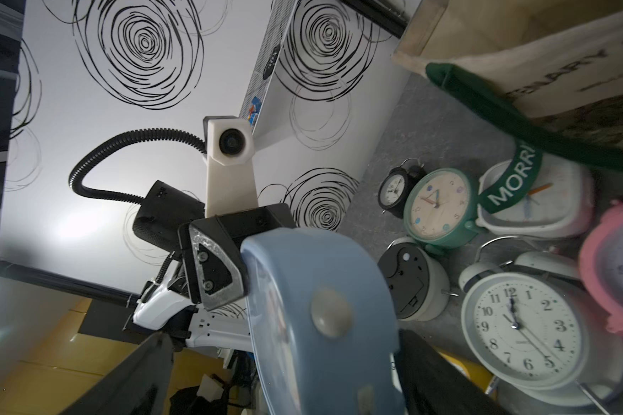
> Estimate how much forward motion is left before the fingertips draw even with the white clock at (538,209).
7.0 inches
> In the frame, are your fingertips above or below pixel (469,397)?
Above
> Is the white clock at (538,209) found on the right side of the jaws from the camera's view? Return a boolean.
True
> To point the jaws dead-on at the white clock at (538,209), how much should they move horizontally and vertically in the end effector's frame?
Right 11.3 inches, then down 1.3 inches
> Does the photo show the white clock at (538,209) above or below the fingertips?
Above
